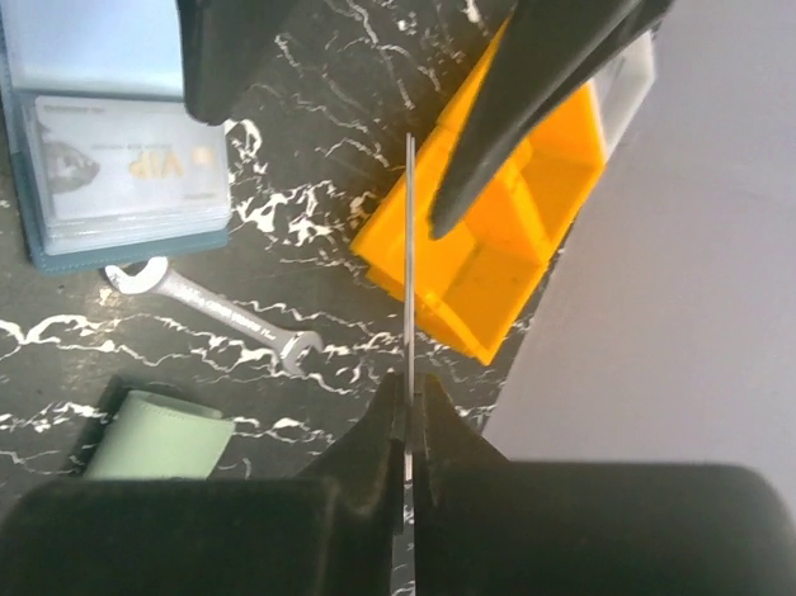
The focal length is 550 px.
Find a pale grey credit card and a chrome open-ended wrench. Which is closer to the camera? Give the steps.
Pale grey credit card: pixel (131, 161), depth ≈ 27.1 cm
Chrome open-ended wrench: pixel (154, 279), depth ≈ 31.9 cm
Compare the depths: 27.1 < 31.9
Closer: pale grey credit card
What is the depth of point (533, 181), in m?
0.57
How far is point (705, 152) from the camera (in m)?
0.68
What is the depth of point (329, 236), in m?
0.41
